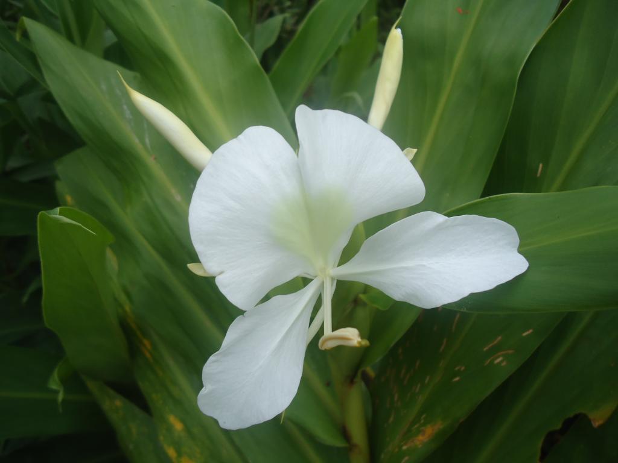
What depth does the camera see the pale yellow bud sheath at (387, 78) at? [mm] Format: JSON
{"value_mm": 255}
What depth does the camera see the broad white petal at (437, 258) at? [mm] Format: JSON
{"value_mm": 220}
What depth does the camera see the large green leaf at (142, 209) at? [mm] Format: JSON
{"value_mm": 302}
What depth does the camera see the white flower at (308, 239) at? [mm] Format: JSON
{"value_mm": 229}
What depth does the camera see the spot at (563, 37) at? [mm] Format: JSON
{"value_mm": 272}
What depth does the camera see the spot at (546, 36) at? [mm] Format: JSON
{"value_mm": 274}
